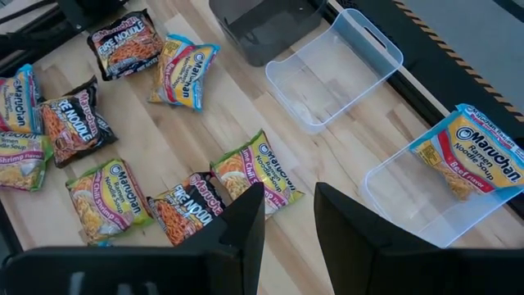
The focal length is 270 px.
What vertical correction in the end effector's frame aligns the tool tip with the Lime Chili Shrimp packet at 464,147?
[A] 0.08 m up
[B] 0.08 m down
[B]
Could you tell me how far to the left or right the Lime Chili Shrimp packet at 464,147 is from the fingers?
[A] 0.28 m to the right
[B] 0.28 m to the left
[A]
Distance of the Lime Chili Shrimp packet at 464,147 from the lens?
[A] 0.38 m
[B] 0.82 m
[A]
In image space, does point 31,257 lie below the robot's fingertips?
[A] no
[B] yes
[B]
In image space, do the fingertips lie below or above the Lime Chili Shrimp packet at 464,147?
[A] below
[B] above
[A]
